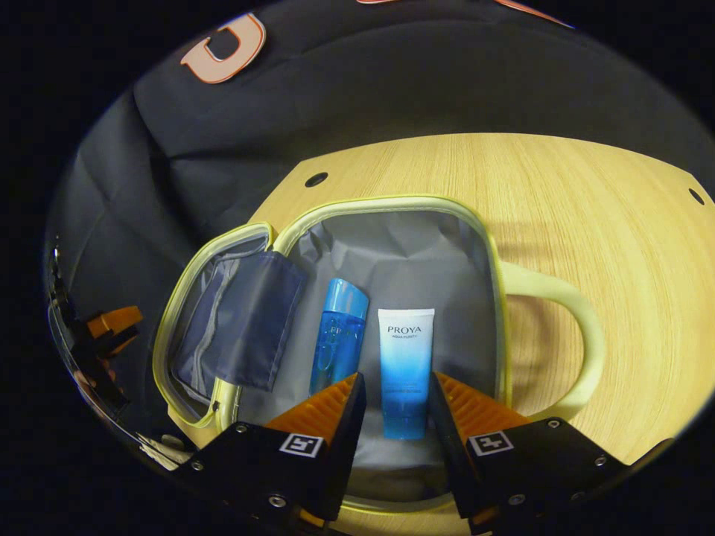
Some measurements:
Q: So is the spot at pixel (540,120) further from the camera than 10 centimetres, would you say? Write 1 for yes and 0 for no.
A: 1
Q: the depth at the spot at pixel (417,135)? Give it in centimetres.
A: About 42.2 centimetres.
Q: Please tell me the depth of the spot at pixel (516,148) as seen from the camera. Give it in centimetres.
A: About 33.6 centimetres.
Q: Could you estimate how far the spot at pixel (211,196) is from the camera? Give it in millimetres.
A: About 462 millimetres.
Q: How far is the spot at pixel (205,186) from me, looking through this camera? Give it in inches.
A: About 17.1 inches.
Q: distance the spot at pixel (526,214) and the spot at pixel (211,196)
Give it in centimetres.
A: About 62.3 centimetres.
